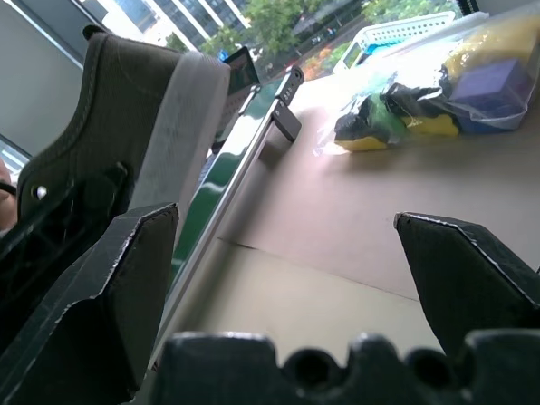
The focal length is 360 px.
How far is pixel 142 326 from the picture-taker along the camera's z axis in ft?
0.23

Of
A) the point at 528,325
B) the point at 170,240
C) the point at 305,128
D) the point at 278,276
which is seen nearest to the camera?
the point at 528,325

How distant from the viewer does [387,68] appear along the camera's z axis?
47.0 cm

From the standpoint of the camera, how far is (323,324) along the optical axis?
334 millimetres

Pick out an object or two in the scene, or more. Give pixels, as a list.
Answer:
- held shoe (130, 119)

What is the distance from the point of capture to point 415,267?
0.317 feet

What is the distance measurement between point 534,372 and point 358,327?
0.28 meters

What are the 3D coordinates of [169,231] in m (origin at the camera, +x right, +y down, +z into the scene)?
(-0.026, 0.008, 0.094)

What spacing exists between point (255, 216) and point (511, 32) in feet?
1.20

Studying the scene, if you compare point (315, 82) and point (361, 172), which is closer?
point (361, 172)

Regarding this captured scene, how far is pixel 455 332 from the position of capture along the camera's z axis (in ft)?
0.25

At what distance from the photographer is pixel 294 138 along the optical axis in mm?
608

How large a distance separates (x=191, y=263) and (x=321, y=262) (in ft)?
0.52

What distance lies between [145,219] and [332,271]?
12.47 inches

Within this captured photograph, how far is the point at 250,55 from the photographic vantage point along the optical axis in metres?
0.87

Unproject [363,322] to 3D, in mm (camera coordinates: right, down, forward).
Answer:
(81, 104, 311)

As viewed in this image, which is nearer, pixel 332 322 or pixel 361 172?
pixel 332 322

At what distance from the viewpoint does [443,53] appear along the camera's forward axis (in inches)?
15.56
